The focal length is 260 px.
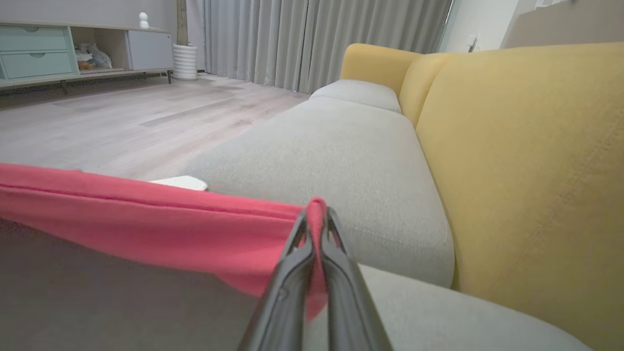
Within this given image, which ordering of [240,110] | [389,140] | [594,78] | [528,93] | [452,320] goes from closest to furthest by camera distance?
[452,320] → [594,78] → [528,93] → [389,140] → [240,110]

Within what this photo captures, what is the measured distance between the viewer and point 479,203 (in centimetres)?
44.3

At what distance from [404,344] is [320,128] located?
62.7 centimetres

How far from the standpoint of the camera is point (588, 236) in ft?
0.936

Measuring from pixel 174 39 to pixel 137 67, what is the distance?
0.879 m

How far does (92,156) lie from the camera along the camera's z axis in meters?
1.174

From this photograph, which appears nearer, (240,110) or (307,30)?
(240,110)

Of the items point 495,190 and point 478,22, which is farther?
point 478,22

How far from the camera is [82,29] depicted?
2090 millimetres

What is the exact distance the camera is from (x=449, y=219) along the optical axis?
53.5cm

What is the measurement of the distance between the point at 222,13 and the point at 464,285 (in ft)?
13.057

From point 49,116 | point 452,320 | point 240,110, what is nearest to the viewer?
point 452,320

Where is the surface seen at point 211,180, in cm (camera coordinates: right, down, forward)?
(-18.3, 1.0, 47.2)

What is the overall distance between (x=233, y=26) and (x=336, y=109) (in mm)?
3100

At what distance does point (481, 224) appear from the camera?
1.372 feet

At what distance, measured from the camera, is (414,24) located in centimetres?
293.1

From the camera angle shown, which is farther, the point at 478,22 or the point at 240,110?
the point at 240,110

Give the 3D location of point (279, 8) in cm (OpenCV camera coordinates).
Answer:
(-38.5, -200.0, 321.5)

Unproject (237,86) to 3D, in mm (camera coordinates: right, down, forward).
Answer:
(-908, -1081, 3231)

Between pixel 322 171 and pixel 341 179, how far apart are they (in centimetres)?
4.2

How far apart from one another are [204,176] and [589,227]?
1.863ft

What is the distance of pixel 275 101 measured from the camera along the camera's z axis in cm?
278.2

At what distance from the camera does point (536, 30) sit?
40.18 inches
